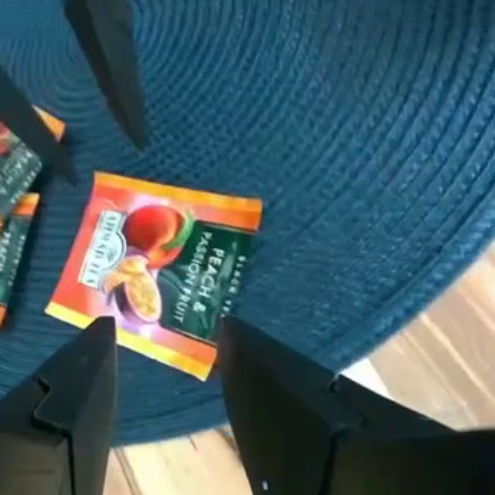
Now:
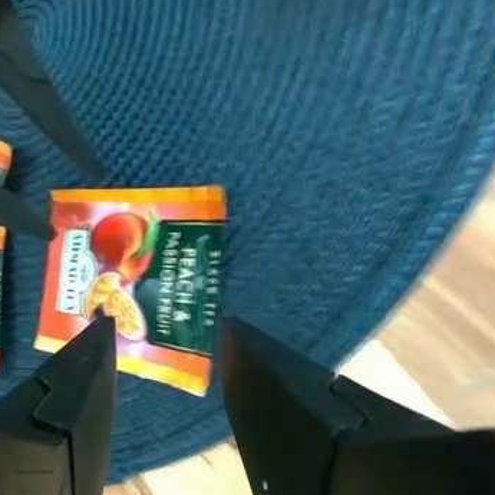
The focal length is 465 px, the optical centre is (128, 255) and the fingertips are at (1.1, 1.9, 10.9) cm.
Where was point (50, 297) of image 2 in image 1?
[72, 268]
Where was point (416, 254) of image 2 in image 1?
[420, 294]
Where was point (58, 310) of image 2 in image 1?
[77, 281]
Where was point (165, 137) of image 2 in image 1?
[214, 150]
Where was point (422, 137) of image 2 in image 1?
[441, 199]
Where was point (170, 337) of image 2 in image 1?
[183, 324]
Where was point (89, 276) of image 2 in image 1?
[116, 255]
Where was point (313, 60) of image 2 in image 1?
[361, 116]
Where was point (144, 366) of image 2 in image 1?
[153, 347]
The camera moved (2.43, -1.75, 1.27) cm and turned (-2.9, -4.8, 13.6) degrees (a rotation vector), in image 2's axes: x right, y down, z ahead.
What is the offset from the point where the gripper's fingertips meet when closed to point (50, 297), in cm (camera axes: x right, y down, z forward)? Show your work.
Match in image 1: (72, 268)
Lens distortion: small
Corrected for the turn = (72, 268) rotated by (2.9, 4.8, -13.6) degrees = (113, 253)
Shift in x = 113 - 50 = 63 px
Pixels from centre = 113 - 128 = -15 px
Depth = (focal length * move right - pixels from centre * move ahead) / shift = (465 * 2.43 - (-15) * 1.27) / 63 = (1129.95 - (-19.05)) / 63 = 1149 / 63 = 18.2 cm
Right of the camera = (x - centre x) * depth / focal length = (50 - 128) * 18.2 / 465 = -3.1 cm
Down from the camera = (y - centre y) * depth / focal length = (297 - 255) * 18.2 / 465 = 1.6 cm
Offset = (right, down, depth) - fingertips = (-3.1, 1.6, 18.2) - (1.1, 1.9, 10.9) = (-4.2, -0.3, 7.3) cm
Would closing now pinch that exact spot? no
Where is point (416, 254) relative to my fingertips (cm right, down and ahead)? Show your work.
Match in image 1: (420, 294)
Lens distortion: small
Corrected for the turn = (420, 294) rotated by (2.9, 4.8, -13.6) degrees = (476, 194)
Shift in x = 476 - 416 = 60 px
Pixels from centre = 476 - 128 = 348 px
Depth = (focal length * move right - pixels from centre * move ahead) / shift = (465 * 2.43 - 348 * 1.27) / 60 = (1129.95 - 441.96) / 60 = 687.99 / 60 = 11.5 cm
Right of the camera = (x - centre x) * depth / focal length = (416 - 128) * 11.5 / 465 = 7.1 cm
Down from the camera = (y - centre y) * depth / focal length = (254 - 255) * 11.5 / 465 = 0.0 cm
Offset = (right, down, depth) - fingertips = (7.1, 0.0, 11.5) - (1.1, 1.9, 10.9) = (6.0, -1.9, 0.6) cm
Would closing now pinch that exact spot? no
